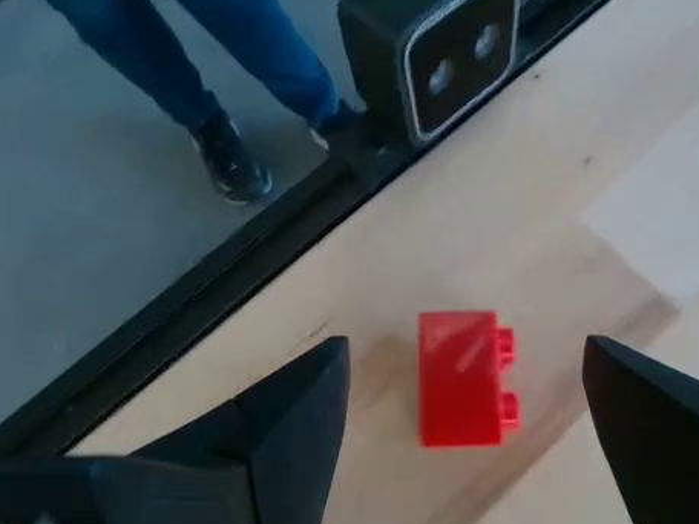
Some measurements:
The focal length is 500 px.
(1) how far r the fingers from the small red oblong block at (465, 379)
Give it in meters.
Solution: Around 0.014 m
